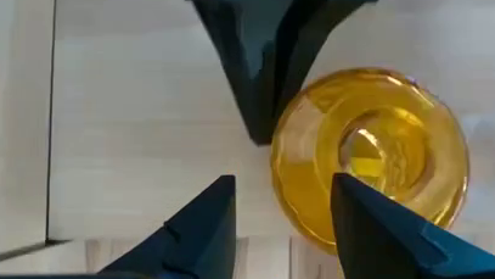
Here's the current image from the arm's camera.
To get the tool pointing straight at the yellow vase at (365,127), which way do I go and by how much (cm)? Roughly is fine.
right: 3 cm, up: 0 cm

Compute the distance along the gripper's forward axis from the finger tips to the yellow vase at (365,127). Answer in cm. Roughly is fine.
4 cm

